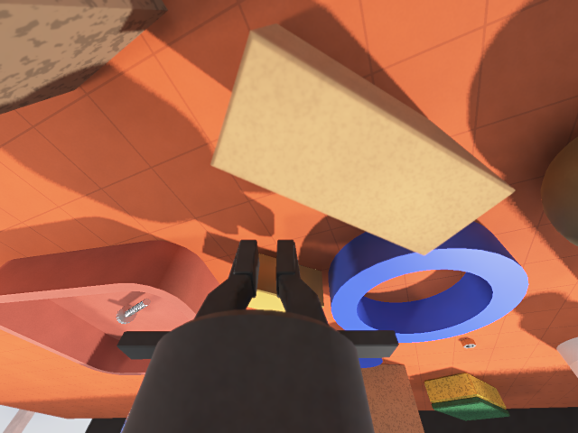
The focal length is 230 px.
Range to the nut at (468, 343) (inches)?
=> 8.6 inches
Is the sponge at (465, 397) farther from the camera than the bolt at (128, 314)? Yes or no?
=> yes
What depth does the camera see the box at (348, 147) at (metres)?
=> 0.050 metres
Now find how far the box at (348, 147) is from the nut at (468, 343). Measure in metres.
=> 0.265 metres
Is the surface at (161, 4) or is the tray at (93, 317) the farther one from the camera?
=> the tray at (93, 317)
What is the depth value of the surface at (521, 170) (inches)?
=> 4.2 inches
